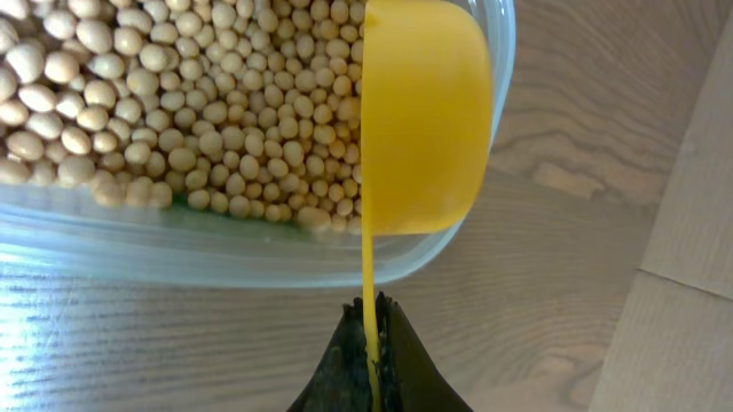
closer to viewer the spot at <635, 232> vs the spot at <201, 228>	the spot at <201, 228>
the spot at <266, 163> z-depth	12.6 cm
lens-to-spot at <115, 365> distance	15.5 cm
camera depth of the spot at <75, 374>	14.7 cm
